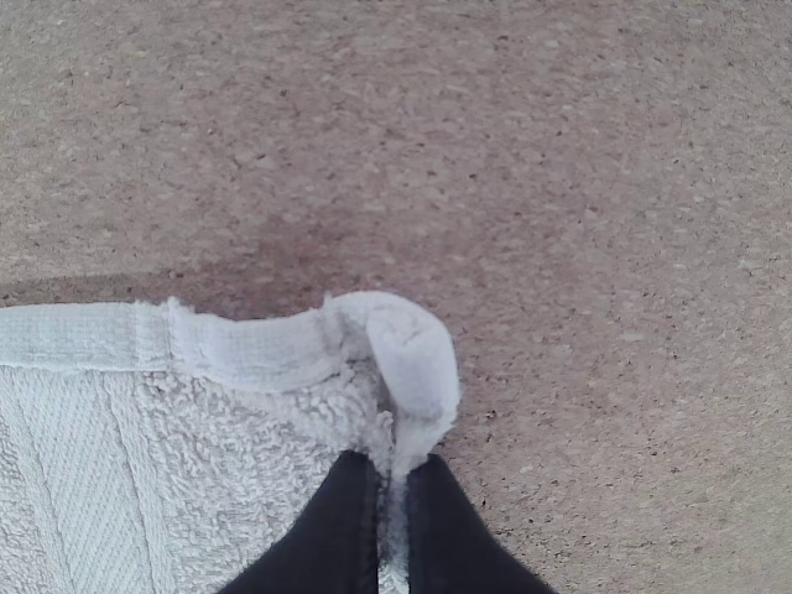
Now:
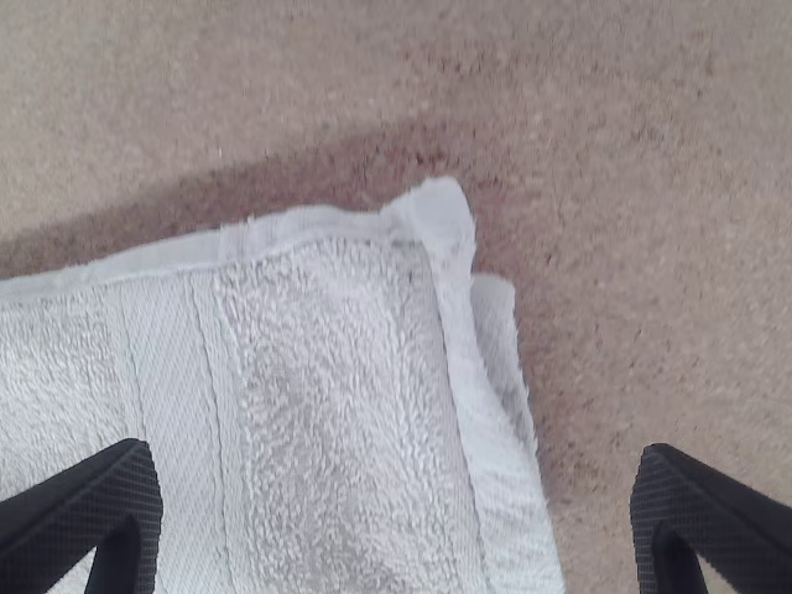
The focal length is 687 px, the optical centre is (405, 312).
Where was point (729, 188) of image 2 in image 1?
out of view
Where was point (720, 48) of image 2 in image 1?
[742, 493]
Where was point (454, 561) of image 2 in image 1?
out of view
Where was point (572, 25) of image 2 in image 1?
[563, 494]
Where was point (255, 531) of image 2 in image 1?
out of view
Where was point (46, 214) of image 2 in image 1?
out of view
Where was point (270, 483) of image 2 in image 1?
out of view
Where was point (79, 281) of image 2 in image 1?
out of view
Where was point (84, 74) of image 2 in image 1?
out of view
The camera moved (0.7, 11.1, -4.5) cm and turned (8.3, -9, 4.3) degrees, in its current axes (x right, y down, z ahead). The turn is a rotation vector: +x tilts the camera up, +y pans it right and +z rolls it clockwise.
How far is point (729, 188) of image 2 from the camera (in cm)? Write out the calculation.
In image 1: out of view, so can't triangulate
Estimated depth ≈ 14.3 cm
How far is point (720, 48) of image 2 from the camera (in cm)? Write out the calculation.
In image 1: (742, 493)
Lens distortion: too large to triangulate
Estimated depth ≈ 14.1 cm
